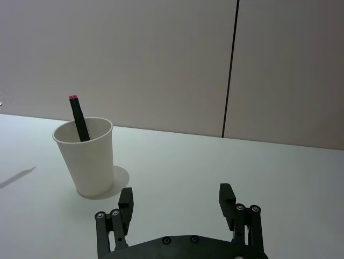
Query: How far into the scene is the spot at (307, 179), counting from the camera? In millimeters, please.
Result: 390 mm
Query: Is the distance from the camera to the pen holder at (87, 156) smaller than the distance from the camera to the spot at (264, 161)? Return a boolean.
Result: true
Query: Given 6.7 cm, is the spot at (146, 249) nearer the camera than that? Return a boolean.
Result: false
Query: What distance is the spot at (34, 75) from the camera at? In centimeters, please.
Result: 58.3 cm
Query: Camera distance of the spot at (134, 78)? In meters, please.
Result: 0.513 m
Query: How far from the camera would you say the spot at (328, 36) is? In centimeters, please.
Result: 37.2 cm
